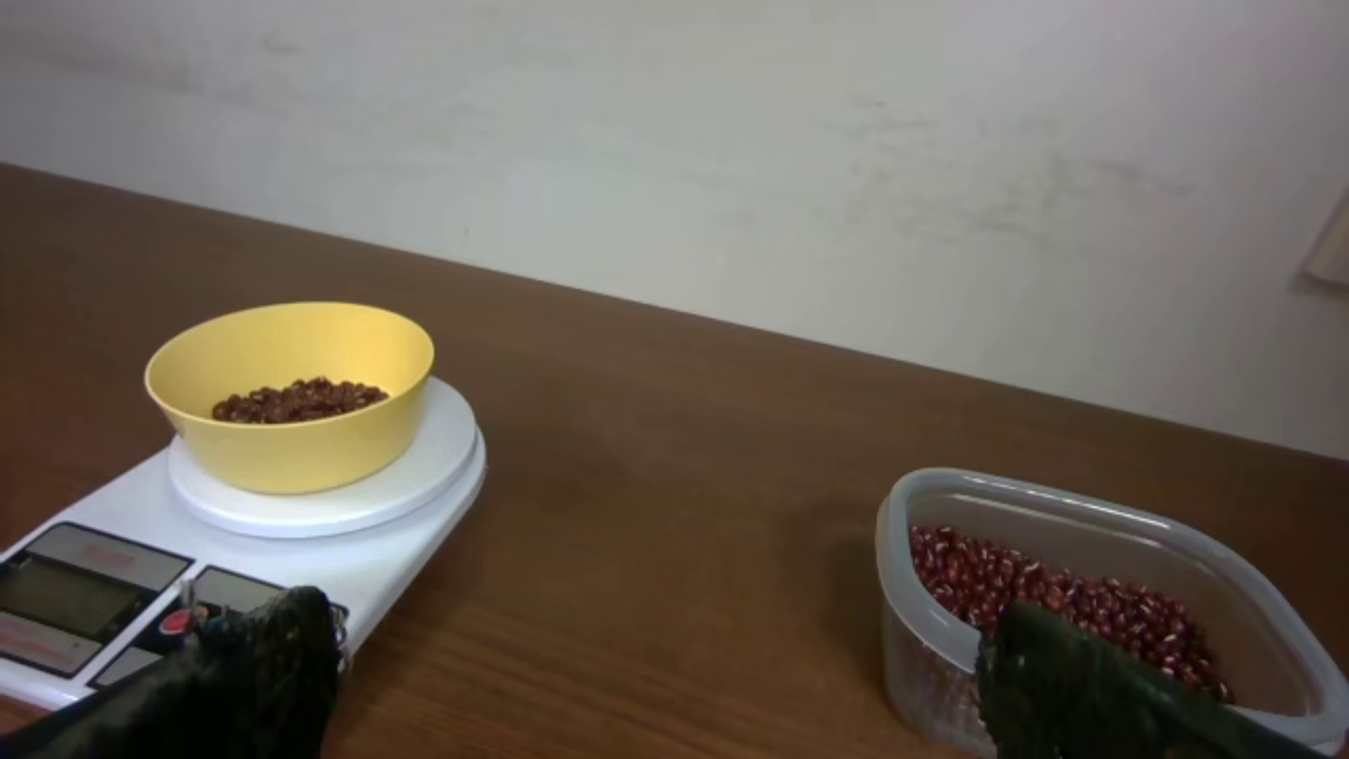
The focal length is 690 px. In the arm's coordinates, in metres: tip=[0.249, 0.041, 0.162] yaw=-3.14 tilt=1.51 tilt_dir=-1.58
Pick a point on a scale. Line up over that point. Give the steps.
Scale: pixel (127, 551)
Going straight down, the gripper lands: below the picture
Offset right in the picture: about -0.212 m
Offset up in the picture: about 0.147 m
Picture right, in the arm's axes = (cos(yaw), sin(yaw)) = (cos(-3.14), sin(-3.14)) = (-1.000, -0.002)
Picture up, in the arm's axes = (-sin(yaw), cos(yaw)) = (0.002, -1.000)
Move = offset right * picture right + offset up * picture up = -0.212 * (-1.000, -0.002) + 0.147 * (0.002, -1.000) = (0.212, -0.147) m
New position = tip + move = (0.249, 0.041) + (0.212, -0.147) = (0.461, -0.106) m
Distance to move = sqrt(0.212^2 + (-0.147)^2) = 0.258 m
Lined up before the move (within 0.02 m)? 0.258 >= 0.02, so no
